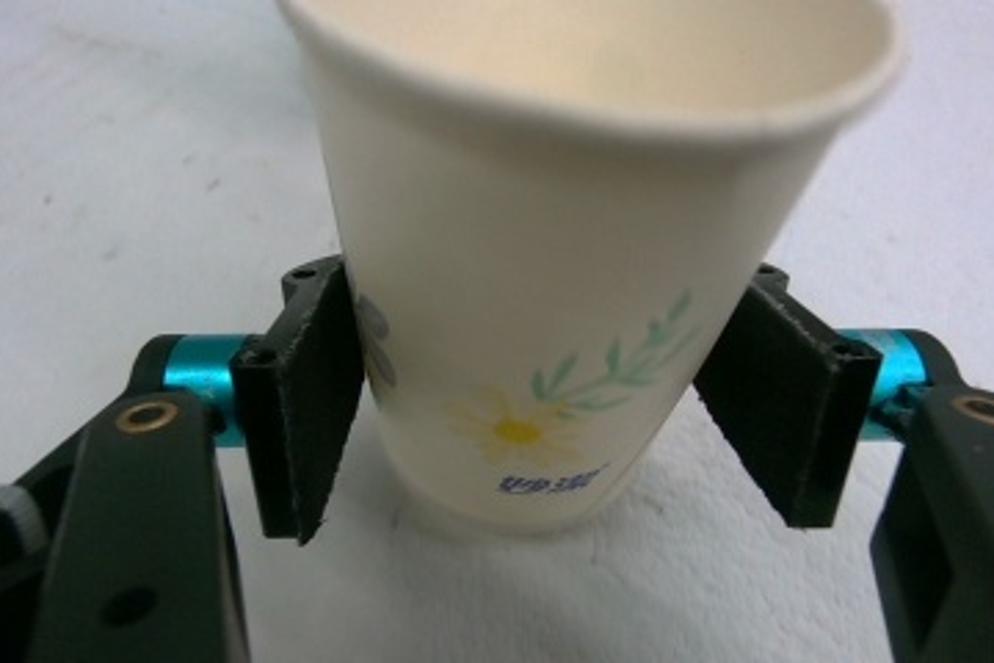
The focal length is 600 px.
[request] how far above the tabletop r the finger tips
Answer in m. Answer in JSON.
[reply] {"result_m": 0.021}
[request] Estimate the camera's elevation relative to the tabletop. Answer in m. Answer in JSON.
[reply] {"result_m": 0.116}
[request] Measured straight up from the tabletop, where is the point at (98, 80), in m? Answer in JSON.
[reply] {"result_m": 0.000}
